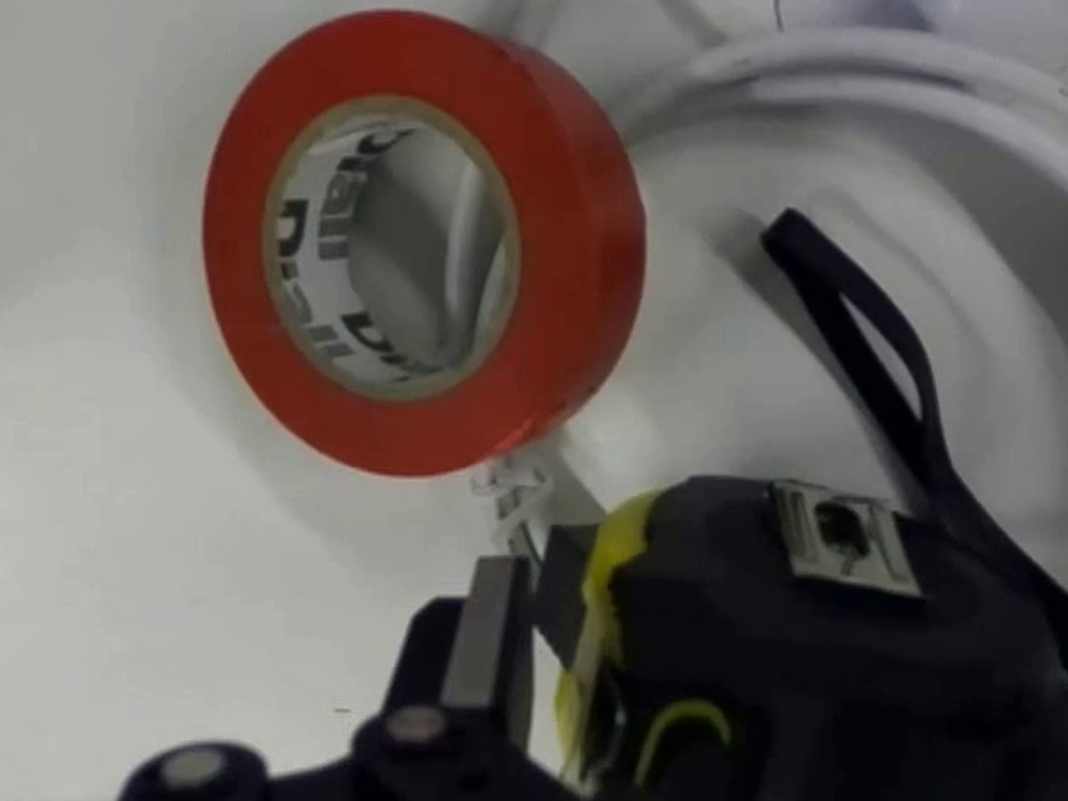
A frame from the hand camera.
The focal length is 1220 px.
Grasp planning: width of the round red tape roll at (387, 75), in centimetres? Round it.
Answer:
I'd put it at 7 cm.
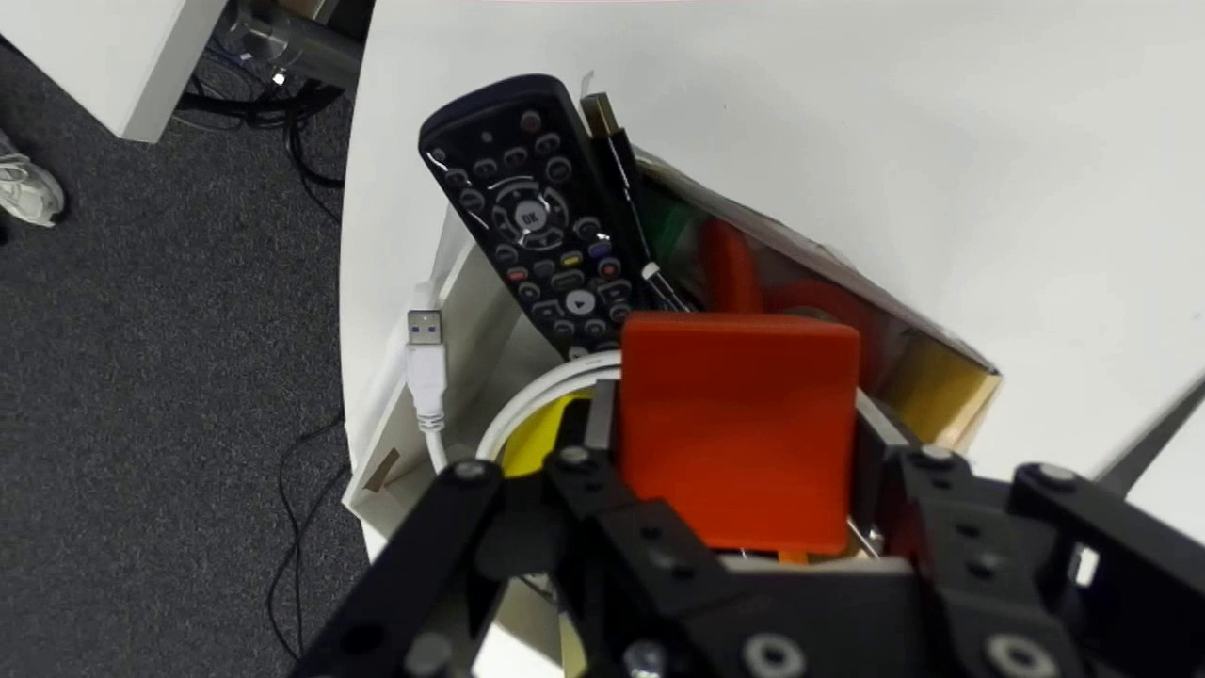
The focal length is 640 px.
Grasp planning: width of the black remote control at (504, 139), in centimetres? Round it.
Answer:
I'd put it at 5 cm.
